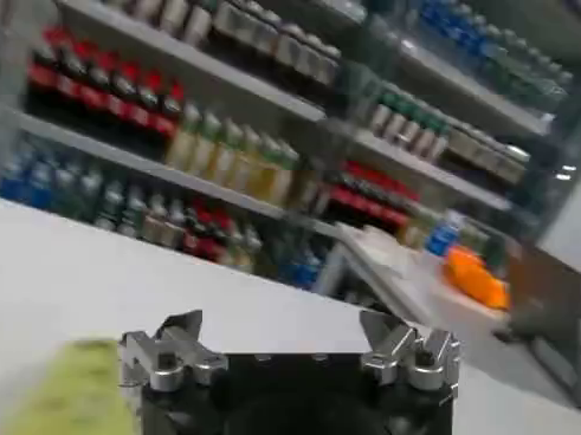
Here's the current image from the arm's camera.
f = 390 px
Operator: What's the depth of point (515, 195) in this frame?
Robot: approx. 1.8 meters
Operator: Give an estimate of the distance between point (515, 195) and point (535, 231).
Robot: approx. 0.2 meters
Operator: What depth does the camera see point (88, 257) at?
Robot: approx. 0.5 meters
